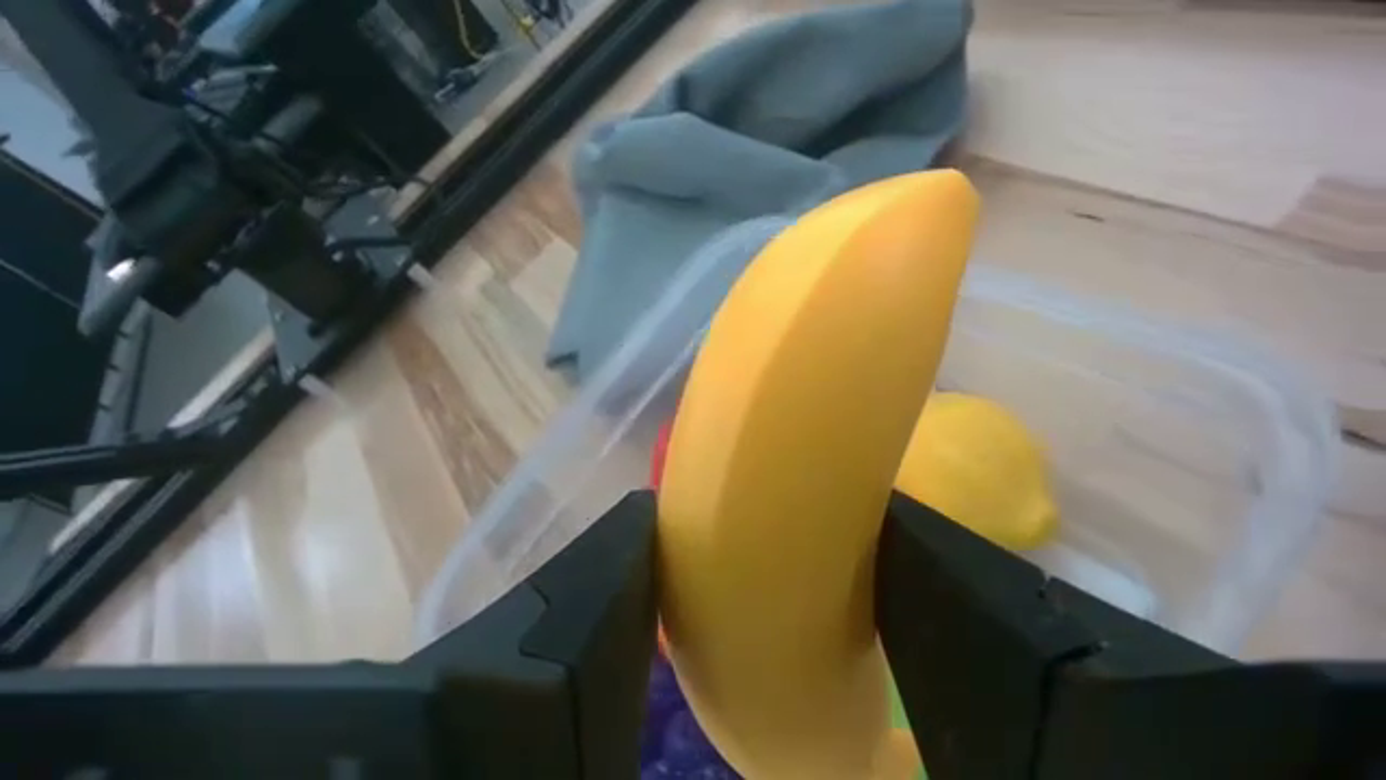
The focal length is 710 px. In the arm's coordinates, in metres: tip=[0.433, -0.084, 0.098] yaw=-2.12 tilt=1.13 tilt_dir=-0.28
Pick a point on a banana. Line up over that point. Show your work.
Banana: pixel (815, 367)
Where the gripper would land: (763, 513)
Offset right in the image: about 0.020 m
Offset up in the image: about -0.001 m
Image right, in the arm's axes = (cos(yaw), sin(yaw)) = (cos(-2.12), sin(-2.12)) = (-0.522, -0.853)
Image up, in the arm's axes = (-sin(yaw), cos(yaw)) = (0.853, -0.522)
Move = offset right * image right + offset up * image up = 0.020 * (-0.522, -0.853) + (-0.001) * (0.853, -0.522) = (-0.011, -0.017) m
Goal = tip + move = (0.433, -0.084) + (-0.011, -0.017) = (0.422, -0.101) m
Length of the move = sqrt((-0.011)^2 + (-0.017)^2) = 0.02025 m
Lined up before the move (within 0.02 m)? 0.02025 >= 0.02, so no
